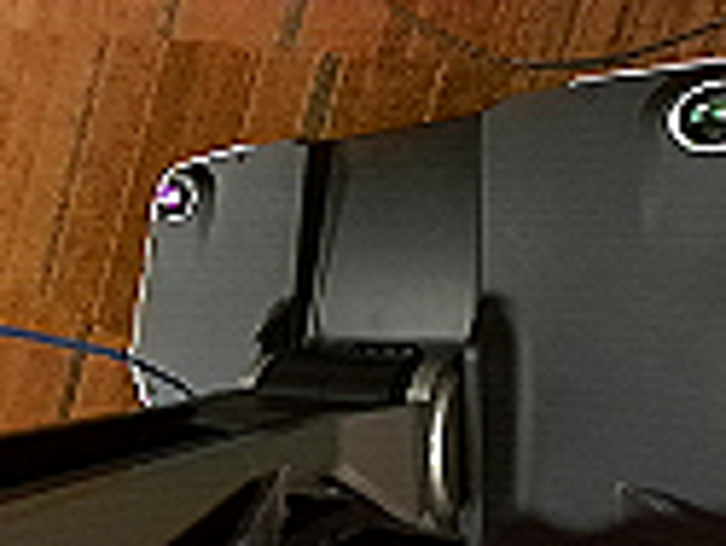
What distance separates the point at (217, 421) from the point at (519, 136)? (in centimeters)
around 32.8 centimeters
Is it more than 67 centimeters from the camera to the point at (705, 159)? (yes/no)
no
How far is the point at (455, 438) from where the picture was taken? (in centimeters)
around 36.7 centimeters
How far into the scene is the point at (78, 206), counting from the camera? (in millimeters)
around 1123 millimeters
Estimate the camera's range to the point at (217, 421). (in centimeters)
around 28.6 centimeters
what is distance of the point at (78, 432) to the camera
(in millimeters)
around 248 millimeters
